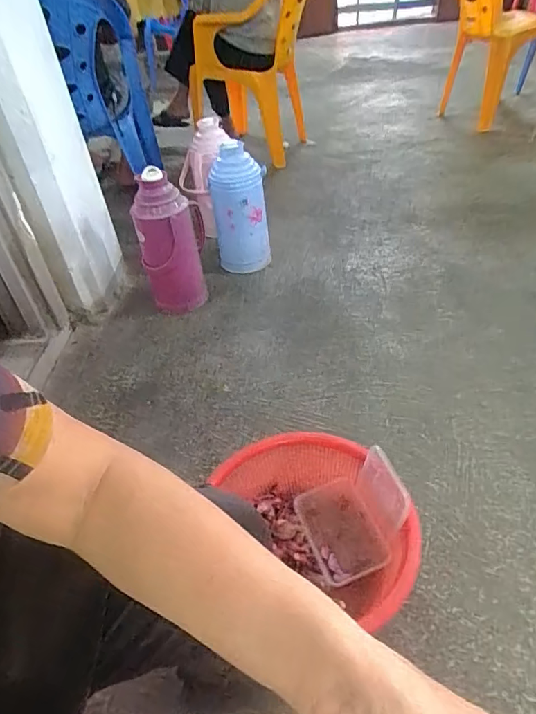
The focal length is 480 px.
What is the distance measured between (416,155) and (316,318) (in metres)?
1.295

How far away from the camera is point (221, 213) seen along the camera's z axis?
1.444 m

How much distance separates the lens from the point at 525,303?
4.013 ft

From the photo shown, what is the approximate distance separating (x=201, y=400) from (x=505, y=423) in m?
0.647

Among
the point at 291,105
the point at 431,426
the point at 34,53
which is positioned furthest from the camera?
the point at 291,105

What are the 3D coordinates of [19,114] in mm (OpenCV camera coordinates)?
(-554, -542, 1076)

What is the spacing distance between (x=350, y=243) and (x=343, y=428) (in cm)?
77.7

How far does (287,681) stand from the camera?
26.1 centimetres

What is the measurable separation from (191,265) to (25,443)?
106.6cm

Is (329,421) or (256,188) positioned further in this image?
(256,188)

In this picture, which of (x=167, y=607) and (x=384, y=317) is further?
(x=384, y=317)

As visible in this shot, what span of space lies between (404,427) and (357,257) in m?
0.710

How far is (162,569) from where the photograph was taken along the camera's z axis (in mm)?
302

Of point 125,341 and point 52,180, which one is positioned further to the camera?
point 125,341

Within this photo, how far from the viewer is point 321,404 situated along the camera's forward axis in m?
1.076

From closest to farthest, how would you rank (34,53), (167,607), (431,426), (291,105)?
(167,607) < (431,426) < (34,53) < (291,105)

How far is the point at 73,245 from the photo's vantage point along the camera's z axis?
1285mm

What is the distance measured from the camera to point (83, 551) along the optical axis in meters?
0.332

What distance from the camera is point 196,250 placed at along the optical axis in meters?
1.292

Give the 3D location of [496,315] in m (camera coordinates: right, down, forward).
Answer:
(0.571, -0.105, 1.202)

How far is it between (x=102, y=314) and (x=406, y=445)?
92.7 cm

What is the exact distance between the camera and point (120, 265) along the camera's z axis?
60.51 inches

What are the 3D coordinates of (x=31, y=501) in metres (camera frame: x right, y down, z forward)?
(-0.154, 0.095, 0.314)
